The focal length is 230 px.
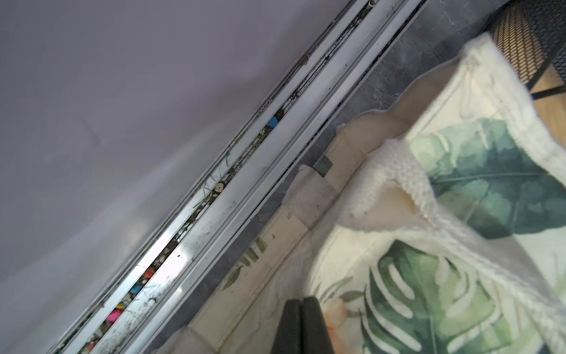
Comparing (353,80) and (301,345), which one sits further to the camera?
(353,80)

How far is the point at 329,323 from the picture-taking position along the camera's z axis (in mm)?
114

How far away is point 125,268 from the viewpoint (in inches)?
9.06

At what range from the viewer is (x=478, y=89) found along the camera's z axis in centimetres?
9.3

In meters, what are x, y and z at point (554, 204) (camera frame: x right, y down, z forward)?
(0.120, 0.011, 0.096)

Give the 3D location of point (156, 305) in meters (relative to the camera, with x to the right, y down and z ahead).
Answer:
(-0.123, 0.117, 0.234)

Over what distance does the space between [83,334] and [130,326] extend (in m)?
0.042

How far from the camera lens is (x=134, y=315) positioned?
23.2cm

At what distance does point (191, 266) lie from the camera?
0.227m

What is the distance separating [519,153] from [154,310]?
0.295 m

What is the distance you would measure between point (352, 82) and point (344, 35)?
67mm

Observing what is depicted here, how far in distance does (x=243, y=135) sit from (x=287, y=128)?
0.151 ft

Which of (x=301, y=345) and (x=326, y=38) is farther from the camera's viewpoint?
(x=326, y=38)

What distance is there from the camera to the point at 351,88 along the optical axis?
209 millimetres

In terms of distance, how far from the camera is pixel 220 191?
0.781 ft

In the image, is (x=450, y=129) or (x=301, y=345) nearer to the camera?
(x=301, y=345)

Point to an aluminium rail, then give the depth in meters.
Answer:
(247, 191), 0.241 meters

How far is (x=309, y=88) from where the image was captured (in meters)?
0.243
